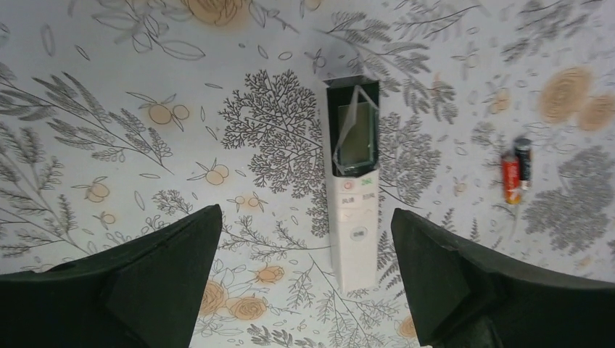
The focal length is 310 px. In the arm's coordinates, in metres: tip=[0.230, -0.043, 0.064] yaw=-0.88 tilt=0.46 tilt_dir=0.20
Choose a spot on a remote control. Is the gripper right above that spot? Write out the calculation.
Remote control: at (353, 210)
Going straight down, the gripper lands at: (284, 166)
Gap right in the image ≈ 0.038 m
Gap up in the image ≈ -0.023 m
Image right, in the arm's axes = (cos(yaw), sin(yaw)) = (cos(-0.88), sin(-0.88)) = (0.637, -0.771)
Image up, in the arm's axes = (-sin(yaw), cos(yaw)) = (0.771, 0.637)
Move = gap right · image right + gap up · image up = 0.038 · (0.637, -0.771) + (-0.023) · (0.771, 0.637) = (0.006, -0.044) m
Target = tip + move = (0.230, -0.043) + (0.006, -0.044) = (0.236, -0.087) m
Length of the move = √(0.006² + (-0.044)²) = 0.044 m
Lined up (within 0.02 m)? 0.044 ≥ 0.02, so no
